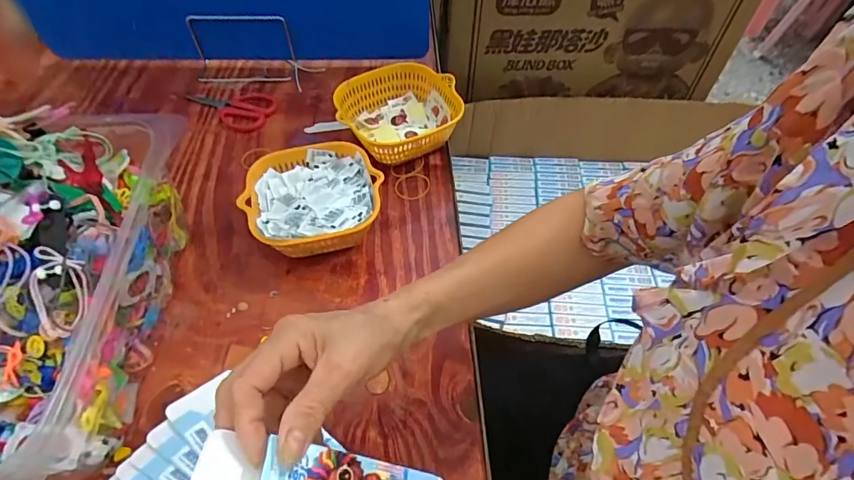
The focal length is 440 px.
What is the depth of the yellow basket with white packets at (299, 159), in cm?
49.9
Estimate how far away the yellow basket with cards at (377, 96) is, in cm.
58.7
